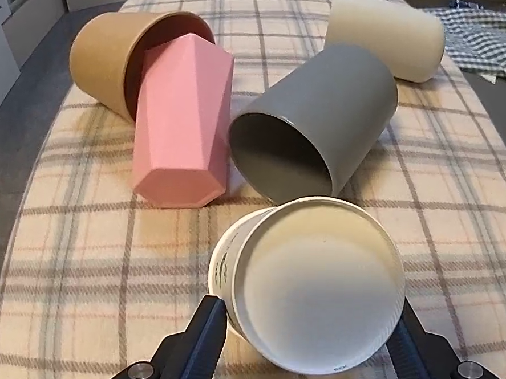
Input: If you slide a card upward over the picture from the bottom, which of the grey cup at column 327, row 134 or the brown cup at column 109, row 49 disappears sooner?
Output: the grey cup
Input: Reading the picture like a line of English text, which of the grey cup at column 327, row 134 or the brown cup at column 109, row 49 would you reach last?
Output: the grey cup
Input: Which direction, left or right, should a viewer glance to move from the brown cup at column 109, row 49 over to the grey cup at column 327, row 134 in this picture?
Output: right
